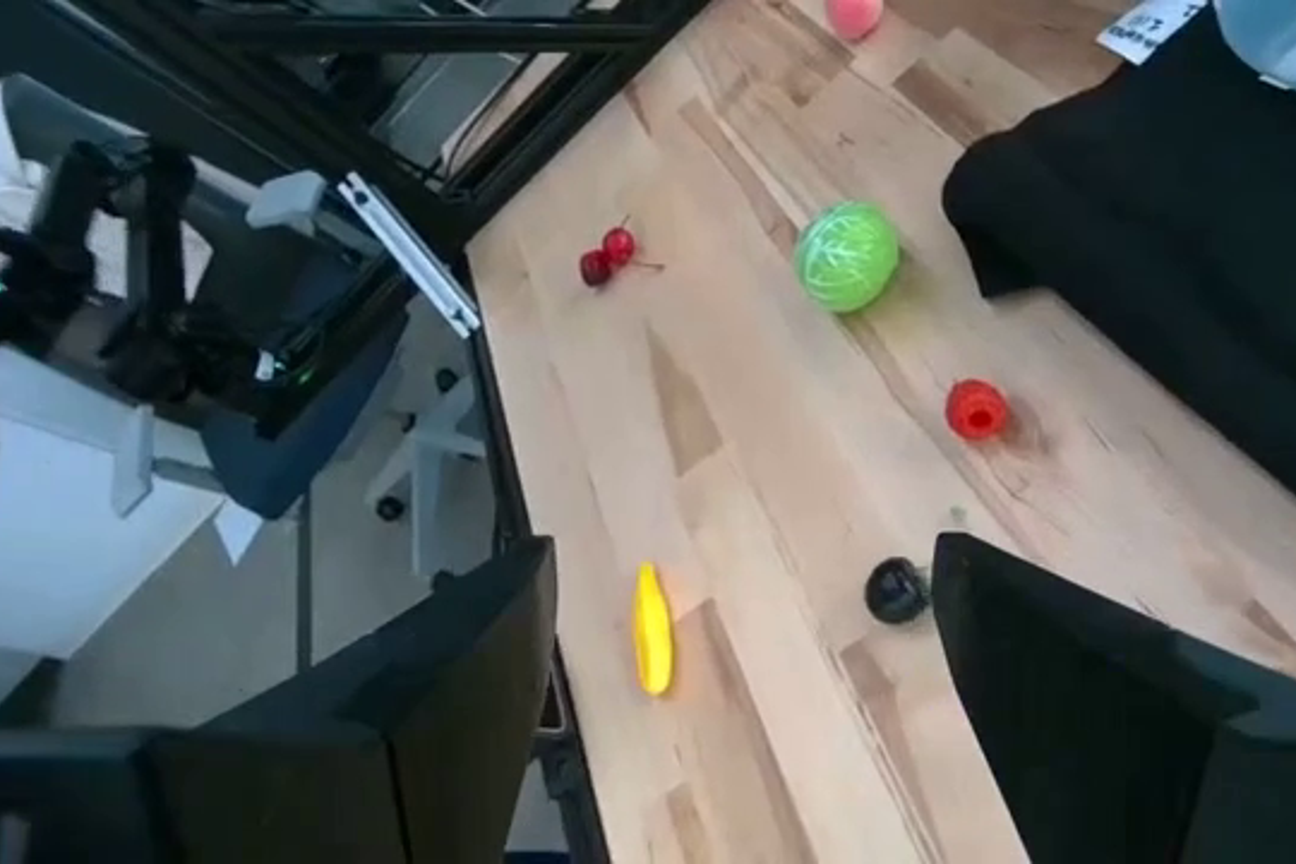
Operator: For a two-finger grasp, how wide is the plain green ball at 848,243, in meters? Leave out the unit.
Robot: 0.048
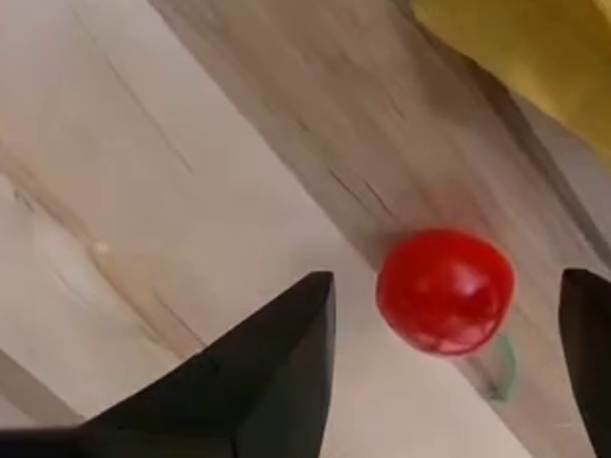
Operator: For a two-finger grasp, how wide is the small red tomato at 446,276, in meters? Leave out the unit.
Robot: 0.024
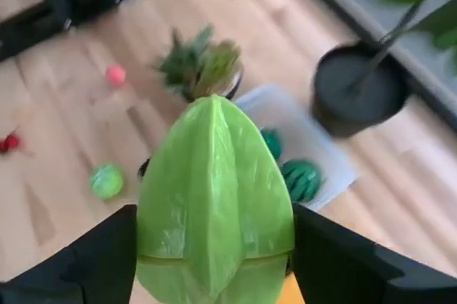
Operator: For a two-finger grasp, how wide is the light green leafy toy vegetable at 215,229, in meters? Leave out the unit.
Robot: 0.052
